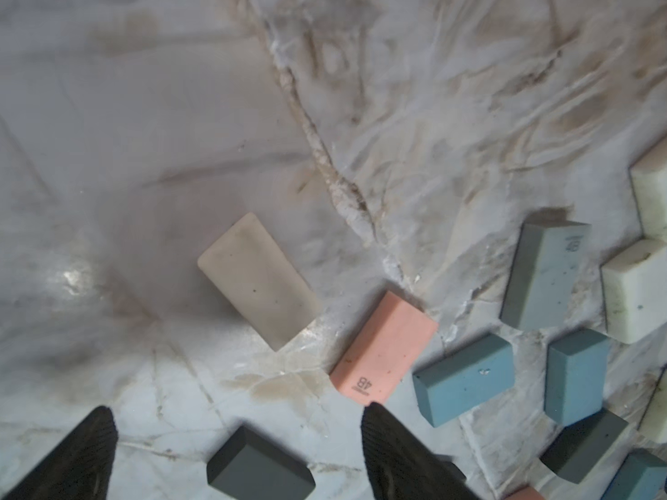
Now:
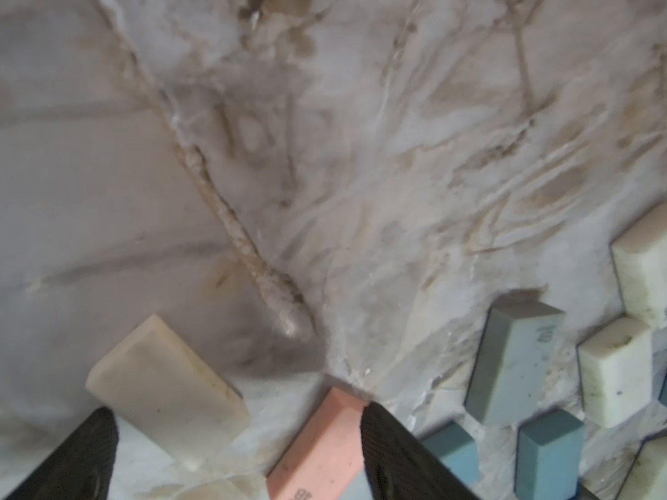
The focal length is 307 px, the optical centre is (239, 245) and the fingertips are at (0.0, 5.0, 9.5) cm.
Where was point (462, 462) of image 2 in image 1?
[500, 364]
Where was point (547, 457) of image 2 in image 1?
[575, 368]
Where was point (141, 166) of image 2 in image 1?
[246, 84]
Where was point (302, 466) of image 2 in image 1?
[364, 356]
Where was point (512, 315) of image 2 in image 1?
[544, 225]
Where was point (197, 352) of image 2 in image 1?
[281, 248]
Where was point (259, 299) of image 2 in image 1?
[331, 204]
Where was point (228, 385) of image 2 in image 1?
[304, 281]
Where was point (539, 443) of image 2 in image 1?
[568, 353]
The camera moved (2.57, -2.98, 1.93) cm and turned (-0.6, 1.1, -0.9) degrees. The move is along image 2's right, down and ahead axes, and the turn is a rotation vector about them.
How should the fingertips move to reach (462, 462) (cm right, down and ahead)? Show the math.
Match in image 1: (500, 364)
Lens distortion: small
Corrected for the turn = (500, 364) rotated by (0.6, -1.1, 0.9) degrees = (487, 362)
Disparity in y = 362 - 462 = -100 px
Pixels from centre = 362 - 245 = 117 px
Depth = (focal length · move down - pixels from centre · move ahead) / disparity = (307 · (-2.98) - 117 · 1.93) / (-100) = (-914.86 - 225.81) / (-100) = -1140.67 / (-100) = 11.4 cm
Right of the camera ≈ 8.3 cm
Down from the camera ≈ 7.5 cm
Offset = (right, down, depth) - fingertips = (8.3, 7.5, 11.4) - (0.0, 5.0, 9.5) = (8.3, 2.5, 1.9) cm
If I closed now, would that point be between the fingertips? no
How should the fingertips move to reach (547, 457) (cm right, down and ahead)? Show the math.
Match in image 1: (575, 368)
Lens distortion: small
Corrected for the turn = (575, 368) rotated by (0.6, -1.1, 0.9) degrees = (559, 367)
Disparity in y = 367 - 457 = -90 px
Pixels from centre = 367 - 245 = 122 px
Depth = (focal length · move down - pixels from centre · move ahead) / disparity = (307 · (-2.98) - 122 · 1.93) / (-90) = (-914.86 - 235.46) / (-90) = -1150.32 / (-90) = 12.8 cm
Right of the camera ≈ 12.9 cm
Down from the camera ≈ 8.3 cm
Offset = (right, down, depth) - fingertips = (12.9, 8.3, 12.8) - (0.0, 5.0, 9.5) = (12.9, 3.3, 3.3) cm
If I closed now, would that point be between the fingertips? no
